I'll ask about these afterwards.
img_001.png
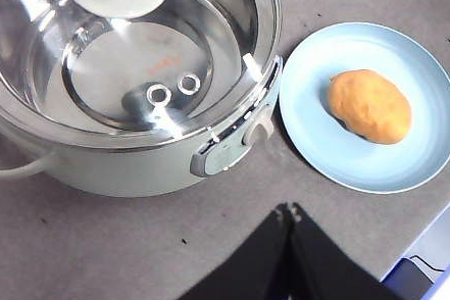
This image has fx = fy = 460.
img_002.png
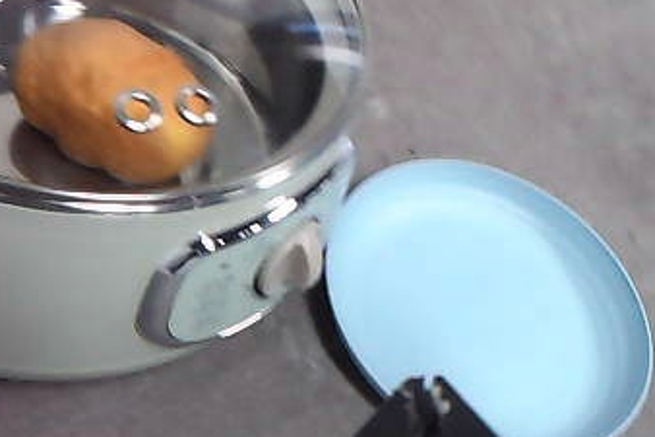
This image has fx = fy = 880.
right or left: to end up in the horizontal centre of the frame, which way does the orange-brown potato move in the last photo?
Right.

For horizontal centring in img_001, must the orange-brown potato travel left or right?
Left.

